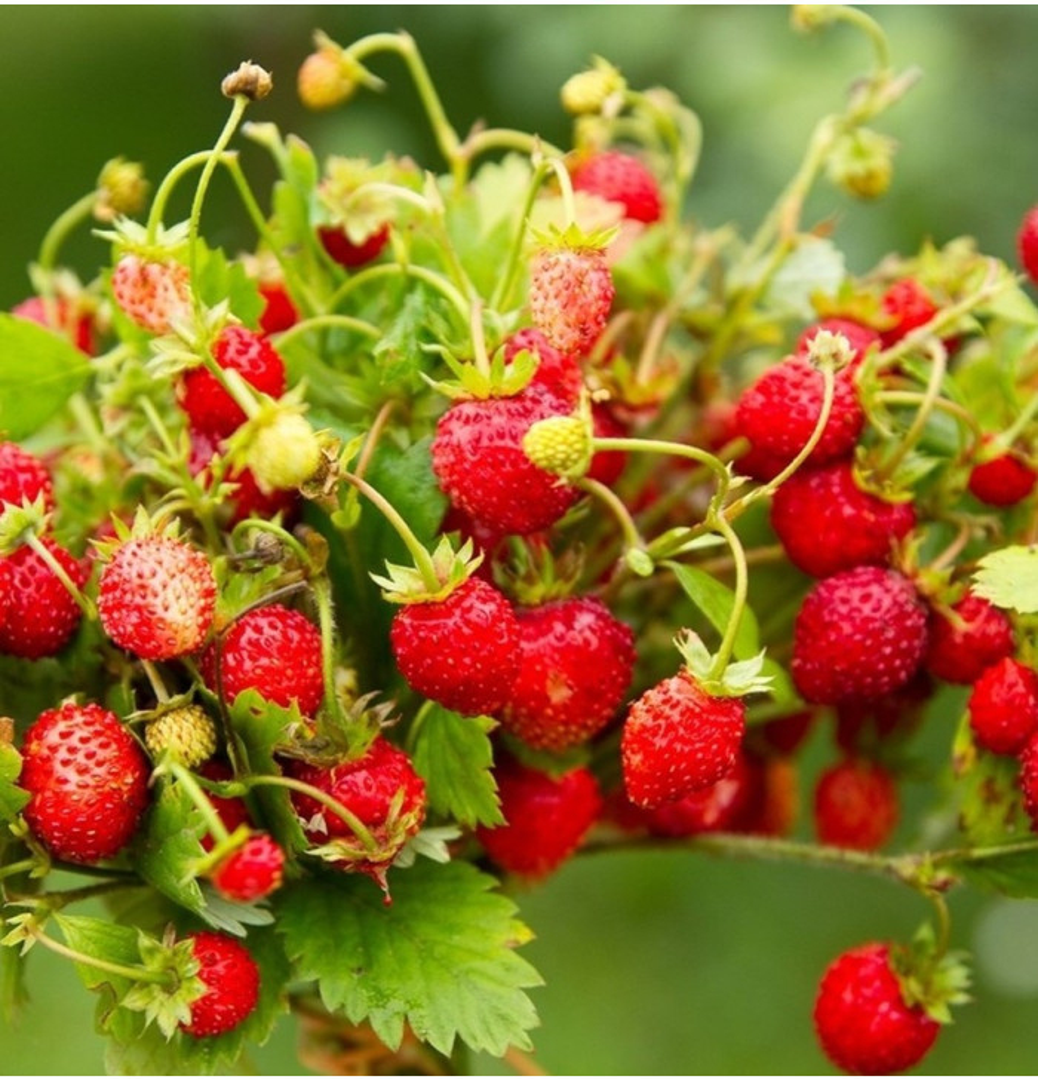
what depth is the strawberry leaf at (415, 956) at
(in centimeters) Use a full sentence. From where the picture was taken, the strawberry leaf at (415, 956) is about 26.4 cm away.
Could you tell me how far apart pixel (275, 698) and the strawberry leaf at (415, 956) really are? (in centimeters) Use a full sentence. The actual distance between pixel (275, 698) and the strawberry leaf at (415, 956) is close to 3.5 cm.
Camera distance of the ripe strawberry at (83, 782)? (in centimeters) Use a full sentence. The ripe strawberry at (83, 782) has a depth from the camera of 24.6 cm.
